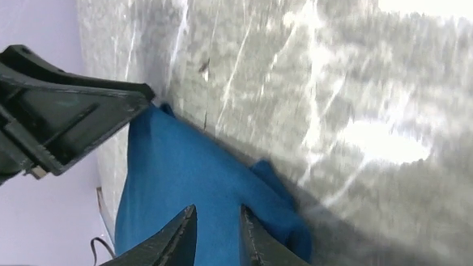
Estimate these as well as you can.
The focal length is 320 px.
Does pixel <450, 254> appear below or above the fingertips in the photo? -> below
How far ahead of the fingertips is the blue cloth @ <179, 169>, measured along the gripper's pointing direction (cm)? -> 6.2 centimetres
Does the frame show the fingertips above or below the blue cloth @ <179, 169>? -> below
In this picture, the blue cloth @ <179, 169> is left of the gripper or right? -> left
